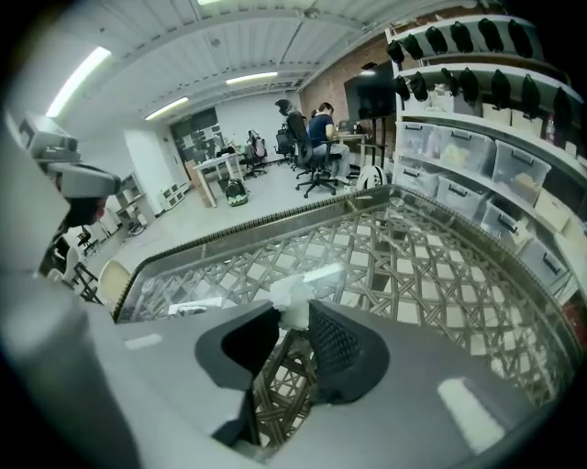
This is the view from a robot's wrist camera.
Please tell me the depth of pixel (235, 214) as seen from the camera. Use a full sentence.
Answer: Measured from the camera, pixel (235, 214) is 1.83 meters away.
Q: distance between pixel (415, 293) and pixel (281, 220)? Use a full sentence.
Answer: The distance separating pixel (415, 293) and pixel (281, 220) is roughly 0.23 meters.
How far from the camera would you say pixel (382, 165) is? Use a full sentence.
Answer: Pixel (382, 165) has a depth from the camera of 1.85 meters.
